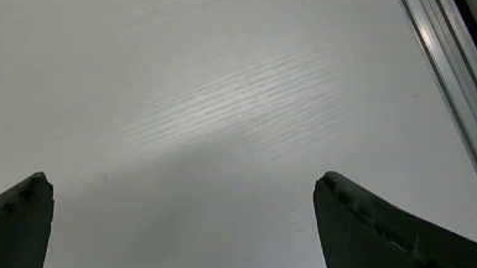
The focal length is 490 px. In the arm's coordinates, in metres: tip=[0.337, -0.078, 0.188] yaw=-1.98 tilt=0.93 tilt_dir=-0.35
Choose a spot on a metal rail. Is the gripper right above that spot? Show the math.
Metal rail: pixel (442, 41)
Going straight down, the gripper lands at: (207, 164)
Offset right in the picture ≈ 0.171 m
Offset up in the picture ≈ 0.086 m
Picture right, in the arm's axes = (cos(yaw), sin(yaw)) = (cos(-1.98), sin(-1.98)) = (-0.398, -0.917)
Picture up, in the arm's axes = (-sin(yaw), cos(yaw)) = (0.917, -0.398)
Move = offset right · picture right + offset up · picture up = 0.171 · (-0.398, -0.917) + 0.086 · (0.917, -0.398) = (0.011, -0.191) m
Target = tip + move = (0.337, -0.078) + (0.011, -0.191) = (0.348, -0.269) m
Distance to move = √(0.011² + (-0.191)²) = 0.191 m
Lined up (within 0.02 m)? 0.191 ≥ 0.02, so no
